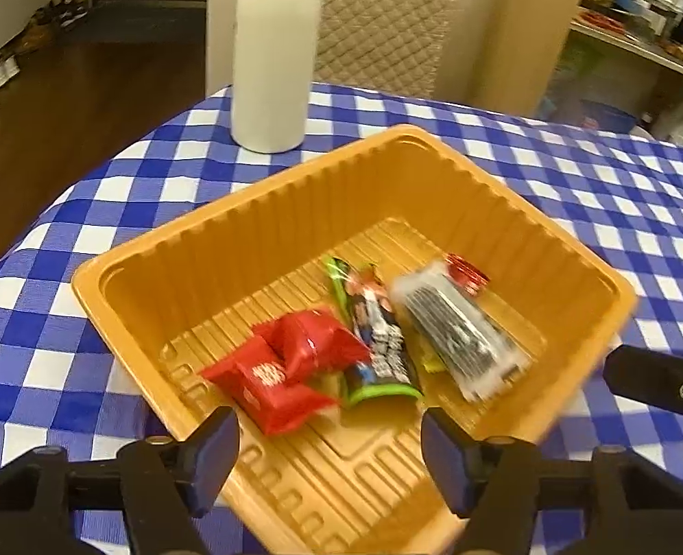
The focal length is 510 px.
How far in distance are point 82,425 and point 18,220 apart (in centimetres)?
140.5

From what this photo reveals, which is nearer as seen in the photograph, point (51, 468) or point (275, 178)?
point (51, 468)

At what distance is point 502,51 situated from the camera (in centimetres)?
112.8

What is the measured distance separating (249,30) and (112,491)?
35.8 cm

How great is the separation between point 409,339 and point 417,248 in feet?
0.29

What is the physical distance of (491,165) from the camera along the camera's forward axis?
0.48 meters

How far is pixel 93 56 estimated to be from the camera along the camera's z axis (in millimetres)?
2062

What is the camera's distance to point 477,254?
1.196 feet

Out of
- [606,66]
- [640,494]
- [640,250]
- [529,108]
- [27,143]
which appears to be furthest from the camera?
[27,143]

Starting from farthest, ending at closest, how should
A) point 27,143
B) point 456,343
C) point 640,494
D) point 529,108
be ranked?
point 27,143, point 529,108, point 456,343, point 640,494

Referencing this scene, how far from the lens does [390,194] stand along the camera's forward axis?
1.273 ft

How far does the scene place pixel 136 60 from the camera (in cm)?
206.3

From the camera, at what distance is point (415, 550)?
0.17 meters

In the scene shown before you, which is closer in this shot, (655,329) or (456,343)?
(456,343)

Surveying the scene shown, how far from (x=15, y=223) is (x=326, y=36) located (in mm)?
1055

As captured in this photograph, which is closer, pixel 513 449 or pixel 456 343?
pixel 513 449

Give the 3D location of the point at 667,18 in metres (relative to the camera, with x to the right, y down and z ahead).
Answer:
(0.743, -0.595, 0.879)

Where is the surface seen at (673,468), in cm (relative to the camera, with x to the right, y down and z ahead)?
(23.1, 13.0, 28.1)

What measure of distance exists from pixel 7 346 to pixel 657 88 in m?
1.64

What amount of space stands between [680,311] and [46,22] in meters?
2.86

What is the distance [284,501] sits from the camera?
0.792 ft

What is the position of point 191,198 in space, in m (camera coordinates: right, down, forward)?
(-0.115, -0.061, 0.379)

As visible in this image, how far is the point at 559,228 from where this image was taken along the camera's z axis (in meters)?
0.33
